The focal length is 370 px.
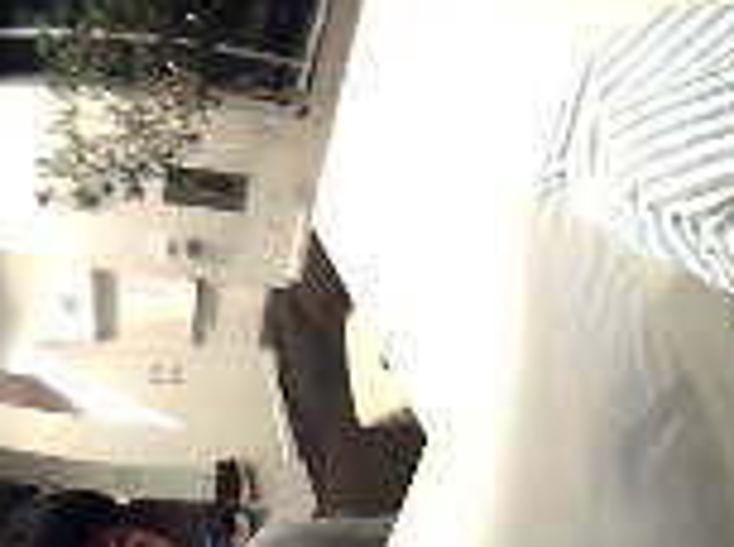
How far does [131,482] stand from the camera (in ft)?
7.280

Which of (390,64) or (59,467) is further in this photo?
(59,467)

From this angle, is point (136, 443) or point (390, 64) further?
point (136, 443)

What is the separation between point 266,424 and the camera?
2901 millimetres

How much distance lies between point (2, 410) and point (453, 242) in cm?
360.7

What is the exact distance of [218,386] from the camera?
10.187 ft

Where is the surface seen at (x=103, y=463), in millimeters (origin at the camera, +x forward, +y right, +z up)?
(2090, -1871, -1400)

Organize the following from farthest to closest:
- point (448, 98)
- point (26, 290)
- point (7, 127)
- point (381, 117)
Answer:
point (26, 290), point (7, 127), point (381, 117), point (448, 98)

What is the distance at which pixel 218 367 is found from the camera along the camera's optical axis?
327.9cm

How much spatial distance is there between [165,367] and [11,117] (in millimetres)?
2517

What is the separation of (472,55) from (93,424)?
3284mm

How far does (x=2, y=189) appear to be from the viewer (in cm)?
196.0

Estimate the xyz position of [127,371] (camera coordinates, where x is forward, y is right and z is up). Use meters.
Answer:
(2.975, -2.218, -0.940)

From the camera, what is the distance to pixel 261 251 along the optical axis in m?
2.985

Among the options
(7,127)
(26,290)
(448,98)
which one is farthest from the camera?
(26,290)

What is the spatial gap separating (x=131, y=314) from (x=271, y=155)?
6.384 ft

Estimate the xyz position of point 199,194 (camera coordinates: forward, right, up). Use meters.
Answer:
(2.559, -1.242, 0.596)

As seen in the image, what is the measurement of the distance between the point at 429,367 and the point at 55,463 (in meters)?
3.100

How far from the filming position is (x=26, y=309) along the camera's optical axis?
8.444 ft

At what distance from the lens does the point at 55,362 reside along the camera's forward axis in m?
2.811

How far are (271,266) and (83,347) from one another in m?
2.112

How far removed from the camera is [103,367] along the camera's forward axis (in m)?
2.939

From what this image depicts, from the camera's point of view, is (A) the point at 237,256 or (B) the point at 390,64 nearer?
(B) the point at 390,64
